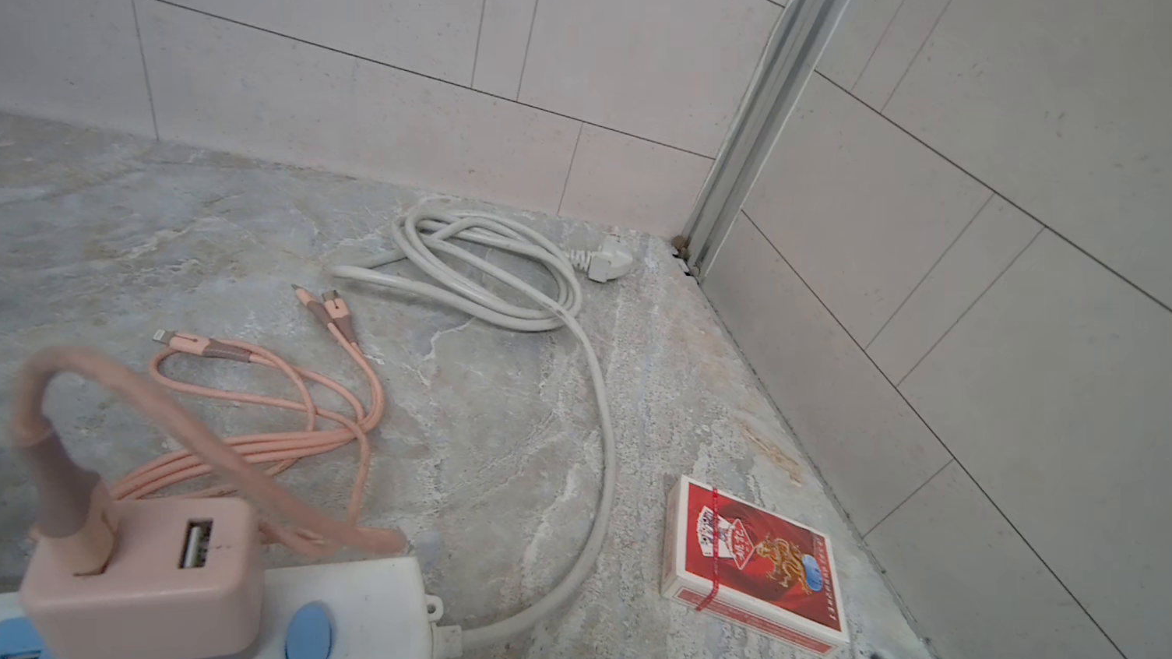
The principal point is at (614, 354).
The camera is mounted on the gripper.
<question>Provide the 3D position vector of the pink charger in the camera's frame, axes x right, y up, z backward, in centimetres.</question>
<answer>(-10.0, -4.1, -11.6)</answer>
